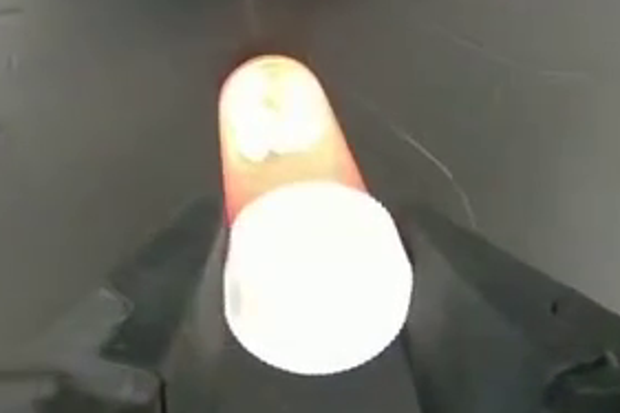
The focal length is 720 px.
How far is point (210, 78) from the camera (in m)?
0.173
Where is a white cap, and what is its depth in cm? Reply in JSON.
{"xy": [316, 257], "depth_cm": 9.0}
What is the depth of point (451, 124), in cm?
18.8
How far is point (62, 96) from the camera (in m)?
0.170
